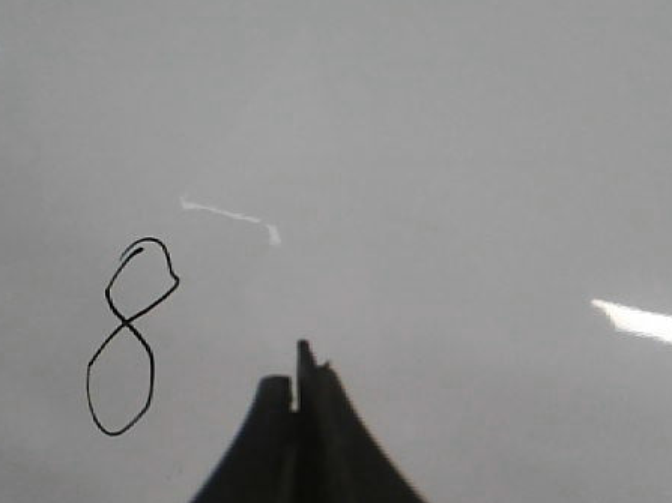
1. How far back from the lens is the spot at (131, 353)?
18.1 inches.
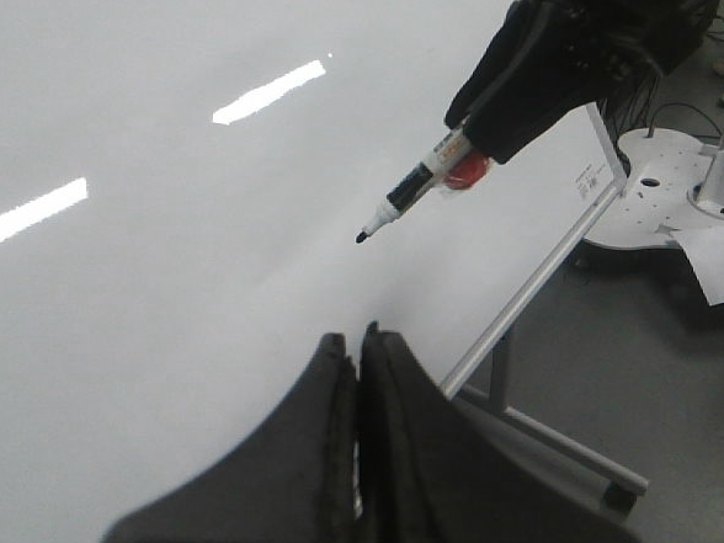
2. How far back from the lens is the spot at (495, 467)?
3.0 inches.
